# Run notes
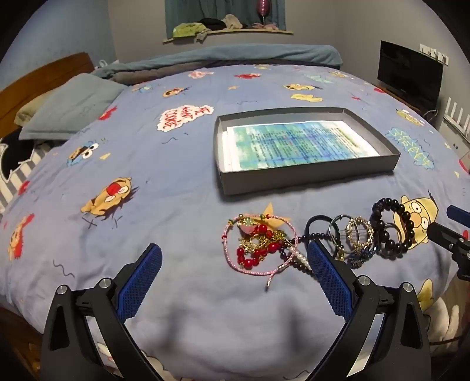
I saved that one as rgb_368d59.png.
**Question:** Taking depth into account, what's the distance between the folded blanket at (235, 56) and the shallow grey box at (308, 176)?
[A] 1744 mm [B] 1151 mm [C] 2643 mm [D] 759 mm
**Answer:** [B] 1151 mm

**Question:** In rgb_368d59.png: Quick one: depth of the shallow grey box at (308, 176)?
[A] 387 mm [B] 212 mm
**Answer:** [B] 212 mm

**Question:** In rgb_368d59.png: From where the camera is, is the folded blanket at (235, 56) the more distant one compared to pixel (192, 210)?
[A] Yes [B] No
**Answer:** [A] Yes

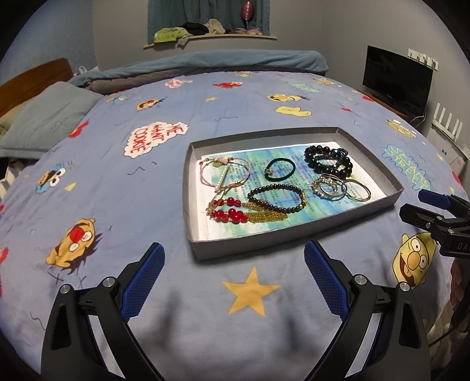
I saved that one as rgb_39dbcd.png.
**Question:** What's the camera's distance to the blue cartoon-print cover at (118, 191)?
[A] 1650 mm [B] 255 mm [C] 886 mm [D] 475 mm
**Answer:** [B] 255 mm

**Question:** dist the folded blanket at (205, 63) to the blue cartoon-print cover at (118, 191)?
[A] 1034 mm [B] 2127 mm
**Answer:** [A] 1034 mm

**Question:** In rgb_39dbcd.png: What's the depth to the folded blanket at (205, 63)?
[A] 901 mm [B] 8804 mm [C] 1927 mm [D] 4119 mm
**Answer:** [A] 901 mm

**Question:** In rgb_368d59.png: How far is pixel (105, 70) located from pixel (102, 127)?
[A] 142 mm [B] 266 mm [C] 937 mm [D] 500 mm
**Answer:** [C] 937 mm

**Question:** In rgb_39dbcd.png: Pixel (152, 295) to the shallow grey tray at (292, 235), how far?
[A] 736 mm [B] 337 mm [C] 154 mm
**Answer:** [C] 154 mm

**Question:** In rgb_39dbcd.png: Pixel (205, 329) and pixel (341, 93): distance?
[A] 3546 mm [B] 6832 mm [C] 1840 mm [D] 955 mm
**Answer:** [D] 955 mm

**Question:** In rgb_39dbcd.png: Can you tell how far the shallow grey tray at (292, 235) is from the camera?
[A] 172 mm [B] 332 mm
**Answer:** [A] 172 mm

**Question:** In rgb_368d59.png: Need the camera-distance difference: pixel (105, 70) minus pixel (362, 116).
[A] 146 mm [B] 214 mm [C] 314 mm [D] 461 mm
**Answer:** [D] 461 mm

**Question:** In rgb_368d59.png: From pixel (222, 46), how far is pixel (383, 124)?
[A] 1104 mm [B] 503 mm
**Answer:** [A] 1104 mm

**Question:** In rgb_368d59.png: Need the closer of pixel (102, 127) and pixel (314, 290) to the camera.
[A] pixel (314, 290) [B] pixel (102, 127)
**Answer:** [A] pixel (314, 290)

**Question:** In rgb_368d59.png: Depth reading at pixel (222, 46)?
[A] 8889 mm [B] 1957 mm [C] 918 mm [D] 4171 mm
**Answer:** [C] 918 mm

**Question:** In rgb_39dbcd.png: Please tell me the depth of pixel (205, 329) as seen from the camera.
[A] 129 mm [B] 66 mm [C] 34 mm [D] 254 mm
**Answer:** [A] 129 mm

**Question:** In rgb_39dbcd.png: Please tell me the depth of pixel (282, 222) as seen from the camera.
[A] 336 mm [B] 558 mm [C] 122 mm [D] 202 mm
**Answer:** [D] 202 mm

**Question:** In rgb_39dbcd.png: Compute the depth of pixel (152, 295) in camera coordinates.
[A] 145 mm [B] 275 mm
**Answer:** [A] 145 mm

